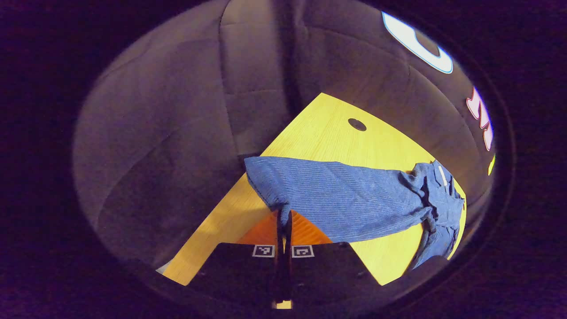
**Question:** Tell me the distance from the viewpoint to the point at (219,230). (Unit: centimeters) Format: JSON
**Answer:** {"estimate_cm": 14.3}

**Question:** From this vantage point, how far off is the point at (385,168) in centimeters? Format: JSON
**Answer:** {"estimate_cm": 25.1}

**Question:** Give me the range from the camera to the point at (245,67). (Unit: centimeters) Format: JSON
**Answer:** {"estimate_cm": 36.1}

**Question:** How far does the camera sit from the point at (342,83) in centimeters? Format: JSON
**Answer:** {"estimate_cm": 36.0}

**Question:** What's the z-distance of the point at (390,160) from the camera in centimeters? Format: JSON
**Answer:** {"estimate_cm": 27.1}

